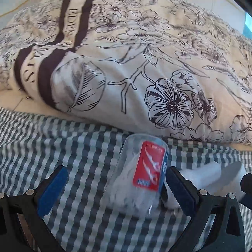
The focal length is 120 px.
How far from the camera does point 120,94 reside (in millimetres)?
148

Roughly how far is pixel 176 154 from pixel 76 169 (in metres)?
0.15

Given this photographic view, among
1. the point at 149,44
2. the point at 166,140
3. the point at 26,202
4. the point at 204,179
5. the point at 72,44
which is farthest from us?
the point at 72,44

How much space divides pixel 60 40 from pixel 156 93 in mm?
361

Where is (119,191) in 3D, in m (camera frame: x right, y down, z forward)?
(-0.006, 0.065, 0.107)

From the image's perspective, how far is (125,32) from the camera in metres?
0.24

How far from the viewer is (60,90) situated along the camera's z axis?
0.504 feet

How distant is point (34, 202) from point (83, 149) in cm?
12.2

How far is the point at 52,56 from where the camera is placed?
15.7 centimetres

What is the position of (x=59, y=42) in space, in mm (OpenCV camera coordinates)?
(-202, -272, 265)

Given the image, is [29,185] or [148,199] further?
[29,185]

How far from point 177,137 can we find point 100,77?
0.454 feet

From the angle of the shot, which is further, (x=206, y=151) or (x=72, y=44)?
(x=72, y=44)

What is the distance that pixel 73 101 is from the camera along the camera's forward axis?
15.8cm

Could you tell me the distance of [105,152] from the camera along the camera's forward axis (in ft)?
0.55

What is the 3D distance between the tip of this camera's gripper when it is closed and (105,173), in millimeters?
39

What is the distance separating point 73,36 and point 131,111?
31.8 cm

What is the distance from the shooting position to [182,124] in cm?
15.1

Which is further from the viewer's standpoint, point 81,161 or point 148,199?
point 81,161

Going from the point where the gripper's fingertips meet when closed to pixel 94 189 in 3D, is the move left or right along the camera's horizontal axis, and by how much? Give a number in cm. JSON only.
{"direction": "left", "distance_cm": 3.1}

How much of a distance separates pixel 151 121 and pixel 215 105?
0.11m

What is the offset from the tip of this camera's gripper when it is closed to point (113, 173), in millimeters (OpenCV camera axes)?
(-6, 22, 22)

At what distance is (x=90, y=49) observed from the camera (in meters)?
0.19

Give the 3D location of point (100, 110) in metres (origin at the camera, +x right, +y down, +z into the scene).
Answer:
(-0.034, -0.021, 0.158)

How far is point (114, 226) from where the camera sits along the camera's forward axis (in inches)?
4.41

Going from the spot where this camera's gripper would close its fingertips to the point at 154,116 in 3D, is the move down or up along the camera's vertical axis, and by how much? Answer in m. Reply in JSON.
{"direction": "up", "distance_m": 0.054}

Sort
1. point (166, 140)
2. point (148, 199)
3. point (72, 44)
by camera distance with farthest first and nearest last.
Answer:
1. point (72, 44)
2. point (166, 140)
3. point (148, 199)
